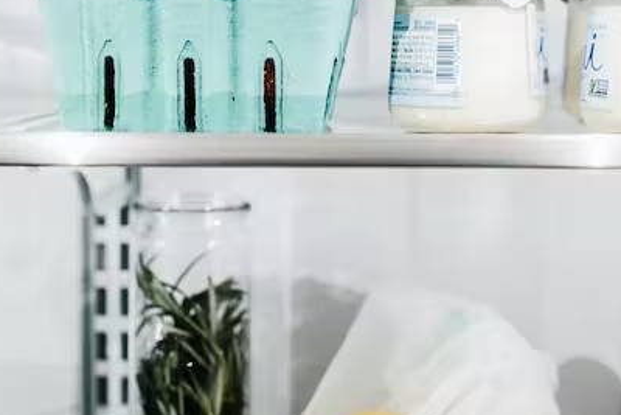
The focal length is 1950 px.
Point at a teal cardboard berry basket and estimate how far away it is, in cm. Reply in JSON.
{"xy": [197, 34], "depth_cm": 83.3}
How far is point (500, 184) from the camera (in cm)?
108.7
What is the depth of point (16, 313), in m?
1.070
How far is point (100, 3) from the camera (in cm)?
82.7
